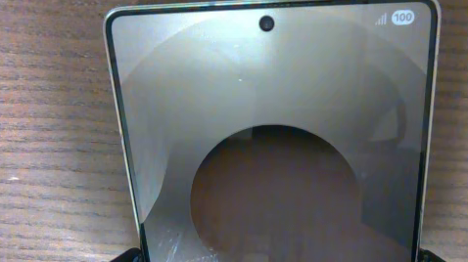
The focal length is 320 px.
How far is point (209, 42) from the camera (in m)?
0.08
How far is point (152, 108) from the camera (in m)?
0.08
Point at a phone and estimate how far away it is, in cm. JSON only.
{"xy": [273, 89], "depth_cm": 8.3}
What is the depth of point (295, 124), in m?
0.09
